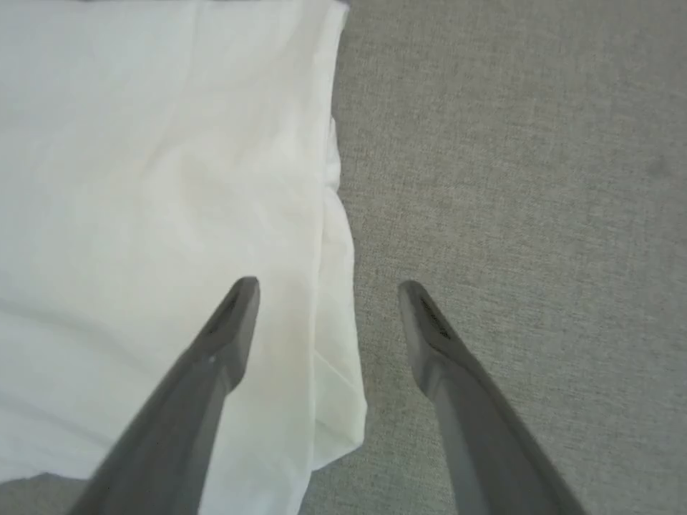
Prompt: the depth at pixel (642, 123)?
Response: 0.15 meters

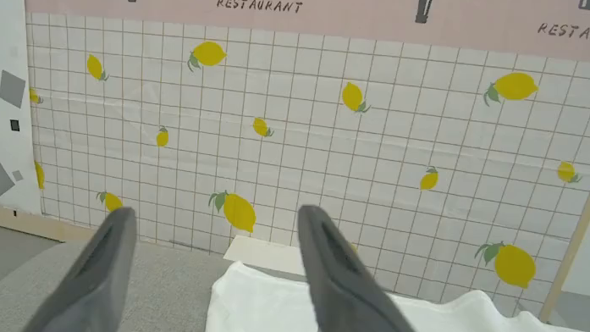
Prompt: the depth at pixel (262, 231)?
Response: 1.02 meters

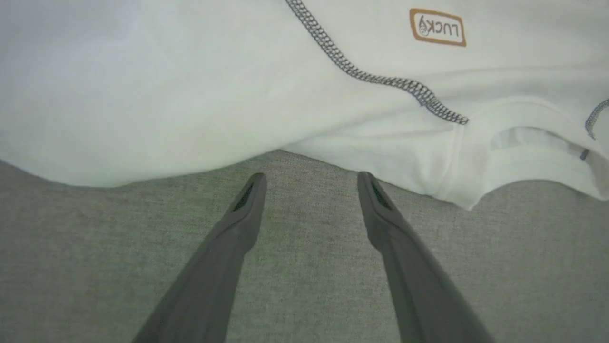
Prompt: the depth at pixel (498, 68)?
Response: 0.16 meters

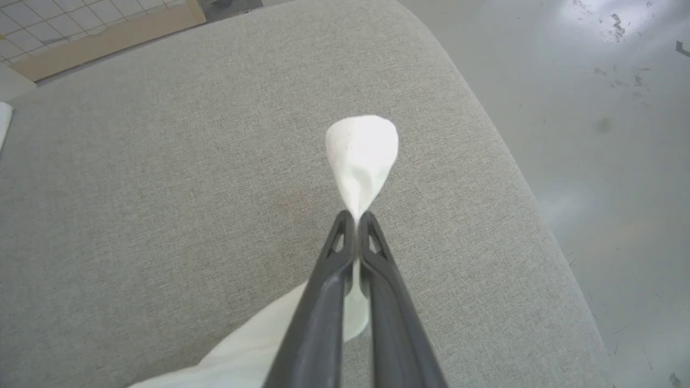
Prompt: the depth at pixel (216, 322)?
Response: 0.17 meters

